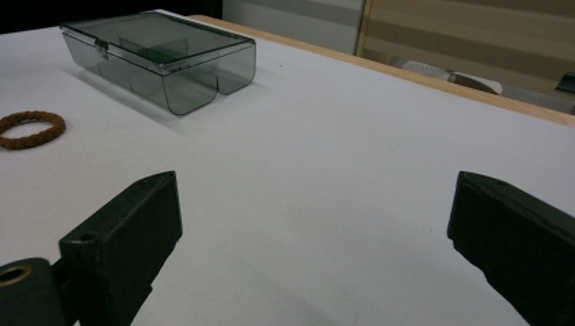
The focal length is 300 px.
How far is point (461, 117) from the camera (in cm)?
31.0
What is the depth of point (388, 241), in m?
0.18
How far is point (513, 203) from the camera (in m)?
0.07
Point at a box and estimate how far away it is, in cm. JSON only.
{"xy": [159, 57], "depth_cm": 26.0}
